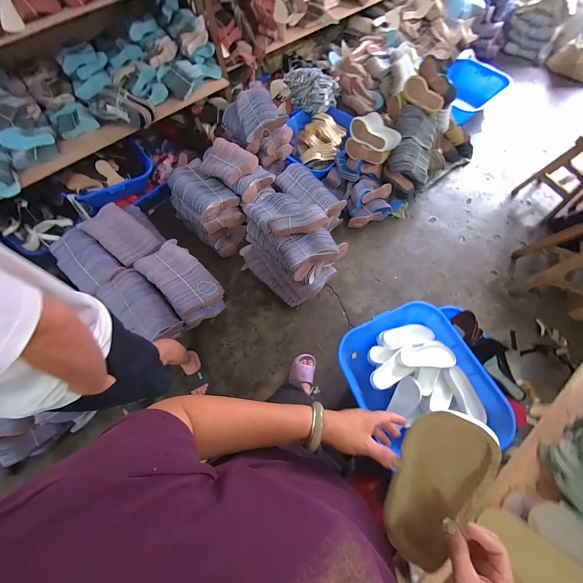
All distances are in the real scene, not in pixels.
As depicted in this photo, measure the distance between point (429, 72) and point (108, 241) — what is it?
1979 millimetres

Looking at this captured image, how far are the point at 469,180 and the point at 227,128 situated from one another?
1.693m

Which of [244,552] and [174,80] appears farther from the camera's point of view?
[174,80]

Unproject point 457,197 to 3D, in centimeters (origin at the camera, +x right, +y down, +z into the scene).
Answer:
(112.6, -63.8, 176.3)

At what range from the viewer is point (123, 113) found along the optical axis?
4.486ft

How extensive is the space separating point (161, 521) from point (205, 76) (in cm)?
197.9

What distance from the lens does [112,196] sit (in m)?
1.541

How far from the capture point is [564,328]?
1510 mm

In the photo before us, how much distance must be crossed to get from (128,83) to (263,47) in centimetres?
93.5

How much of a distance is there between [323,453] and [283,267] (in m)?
0.807

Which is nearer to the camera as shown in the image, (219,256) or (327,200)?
(327,200)

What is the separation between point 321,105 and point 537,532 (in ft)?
7.595

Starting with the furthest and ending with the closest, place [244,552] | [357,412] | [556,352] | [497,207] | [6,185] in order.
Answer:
[497,207] > [556,352] > [6,185] > [357,412] > [244,552]

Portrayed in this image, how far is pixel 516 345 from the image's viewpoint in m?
1.377

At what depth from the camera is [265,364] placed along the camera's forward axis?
139.7cm

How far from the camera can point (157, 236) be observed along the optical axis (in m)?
1.501

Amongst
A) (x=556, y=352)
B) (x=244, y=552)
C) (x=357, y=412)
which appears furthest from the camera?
(x=556, y=352)

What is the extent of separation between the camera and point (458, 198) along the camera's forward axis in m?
1.750

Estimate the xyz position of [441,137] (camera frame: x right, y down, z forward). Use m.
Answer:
(0.957, -0.982, 1.660)

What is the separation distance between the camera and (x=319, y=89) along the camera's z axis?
1.854 meters

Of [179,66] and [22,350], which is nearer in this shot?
[22,350]

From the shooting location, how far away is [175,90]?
4.876 ft

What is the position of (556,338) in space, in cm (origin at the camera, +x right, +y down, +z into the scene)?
(141.5, 24.9, 138.6)
